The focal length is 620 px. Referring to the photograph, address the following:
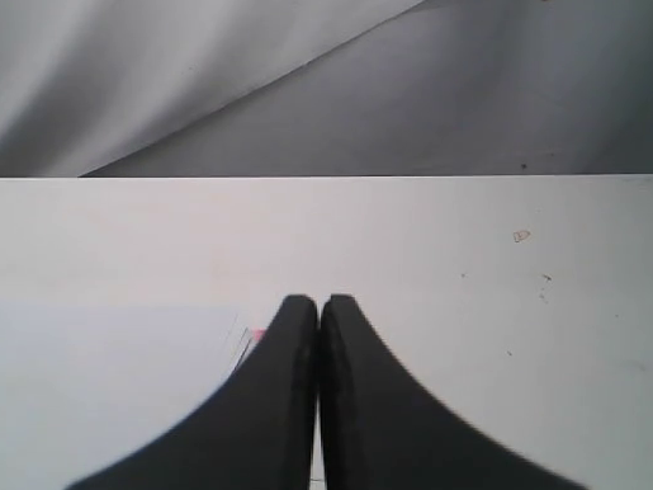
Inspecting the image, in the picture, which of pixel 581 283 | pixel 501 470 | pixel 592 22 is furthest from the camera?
pixel 592 22

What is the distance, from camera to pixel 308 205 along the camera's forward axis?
654 mm

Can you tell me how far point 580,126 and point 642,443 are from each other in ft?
2.101

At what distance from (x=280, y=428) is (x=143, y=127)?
1026mm

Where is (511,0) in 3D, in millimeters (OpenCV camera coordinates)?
(250, -330, 835)

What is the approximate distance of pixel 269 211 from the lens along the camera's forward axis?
0.650 metres

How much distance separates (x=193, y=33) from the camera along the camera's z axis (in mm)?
930

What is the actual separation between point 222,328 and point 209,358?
0.115ft

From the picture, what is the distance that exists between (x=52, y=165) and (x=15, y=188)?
13.98 inches

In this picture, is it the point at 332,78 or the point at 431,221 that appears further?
the point at 332,78

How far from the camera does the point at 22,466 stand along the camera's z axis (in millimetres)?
379

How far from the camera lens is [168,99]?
0.996 meters

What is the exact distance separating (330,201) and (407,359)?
0.260 m

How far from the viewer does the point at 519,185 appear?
0.648 m

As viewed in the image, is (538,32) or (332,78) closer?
(538,32)

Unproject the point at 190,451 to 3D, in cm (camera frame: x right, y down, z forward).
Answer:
(-1.4, 2.1, 6.6)

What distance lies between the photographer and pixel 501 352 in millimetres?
434

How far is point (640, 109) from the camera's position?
875 mm

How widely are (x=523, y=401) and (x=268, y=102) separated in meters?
0.696

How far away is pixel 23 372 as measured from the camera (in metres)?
0.454

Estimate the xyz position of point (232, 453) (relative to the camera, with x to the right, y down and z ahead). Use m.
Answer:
(-0.010, 0.021, 0.065)

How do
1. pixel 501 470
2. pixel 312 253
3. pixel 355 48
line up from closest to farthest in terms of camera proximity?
pixel 501 470
pixel 312 253
pixel 355 48
